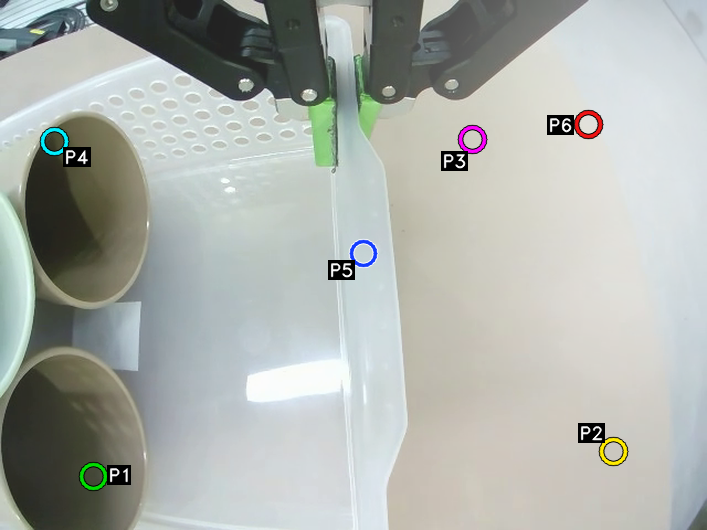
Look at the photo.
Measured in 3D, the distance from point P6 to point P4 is 38.2 centimetres.
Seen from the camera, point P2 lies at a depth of 21.4 centimetres.
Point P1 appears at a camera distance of 13.6 centimetres.
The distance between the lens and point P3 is 27.4 centimetres.
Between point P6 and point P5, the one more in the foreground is point P5.
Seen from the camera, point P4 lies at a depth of 13.1 centimetres.
